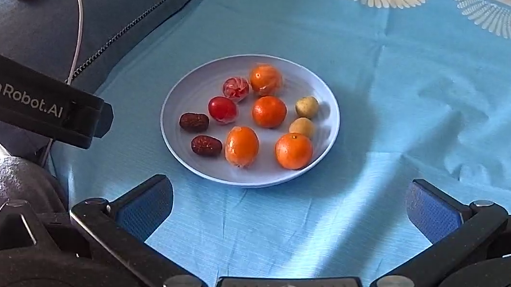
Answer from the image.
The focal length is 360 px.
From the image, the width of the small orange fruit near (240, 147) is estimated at 3.5 cm.
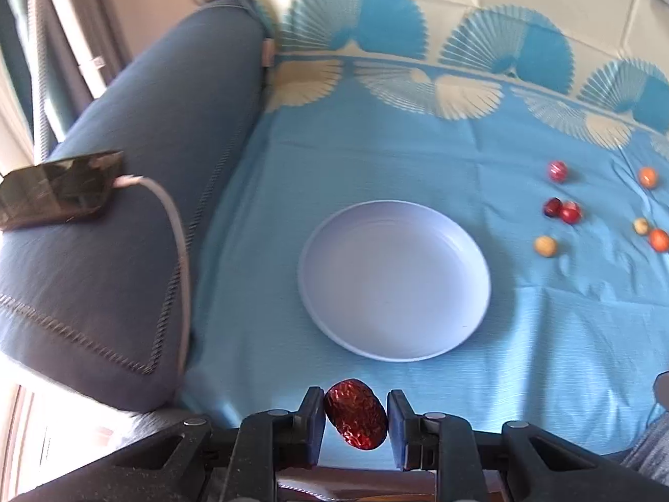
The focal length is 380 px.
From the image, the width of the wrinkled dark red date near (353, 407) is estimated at 1.9 cm.
